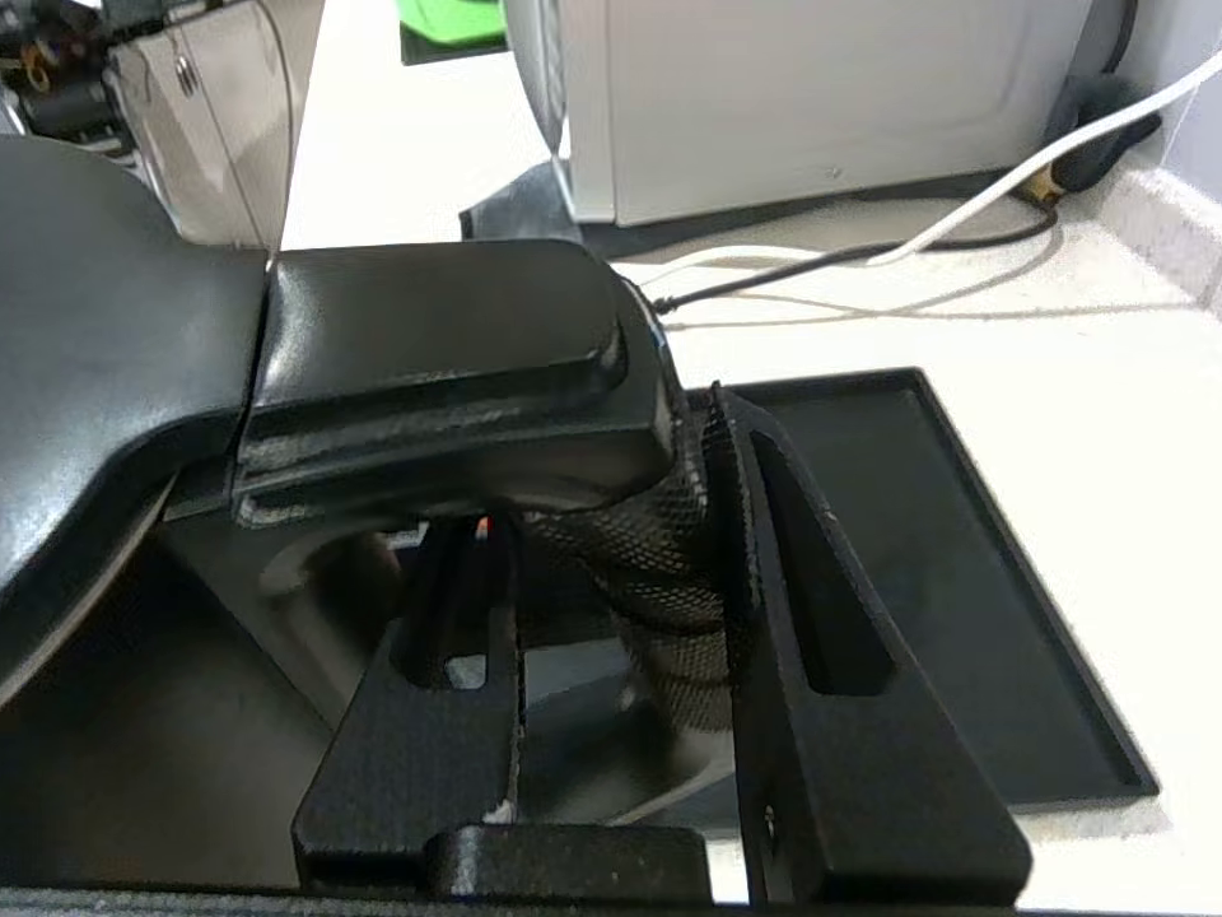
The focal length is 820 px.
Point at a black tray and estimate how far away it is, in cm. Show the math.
Pixel: (943, 561)
Edge pixels: (829, 380), (1100, 799)
Apparent span = sqrt((1100 - 829)^2 + (799 - 380)^2) = 499 px
Actual span: about 24.2 cm
Distance from the camera = focal length * actual span / apparent span = 820 * 24.2 / 499 = 39.8 cm
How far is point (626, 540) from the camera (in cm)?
9.8
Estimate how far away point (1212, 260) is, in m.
0.489
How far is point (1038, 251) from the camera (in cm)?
55.7
